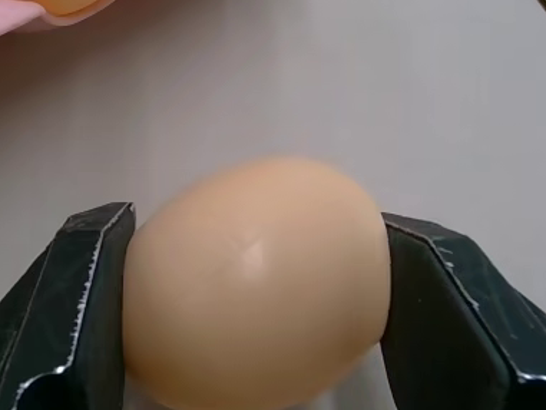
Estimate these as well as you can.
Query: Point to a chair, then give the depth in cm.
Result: Not in frame
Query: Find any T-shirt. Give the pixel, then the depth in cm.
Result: Not in view
